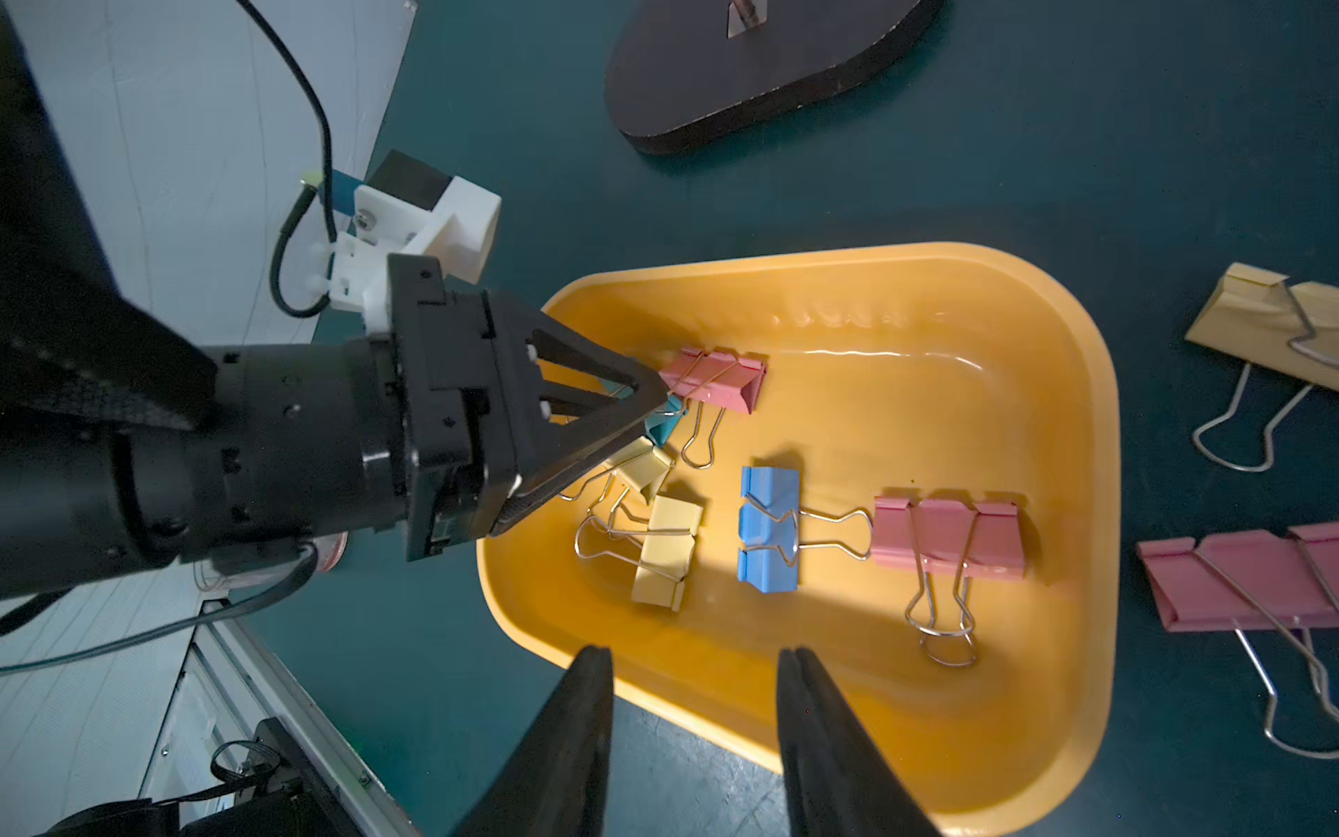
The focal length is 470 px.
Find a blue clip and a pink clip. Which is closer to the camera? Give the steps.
Blue clip: at (769, 527), depth ≈ 21.6 cm
Pink clip: at (718, 379), depth ≈ 24.9 cm
Comparison: 21.6 < 24.9
Closer to the camera: blue clip
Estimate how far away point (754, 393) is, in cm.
24.9
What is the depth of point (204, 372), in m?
0.121
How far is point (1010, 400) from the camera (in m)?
0.196
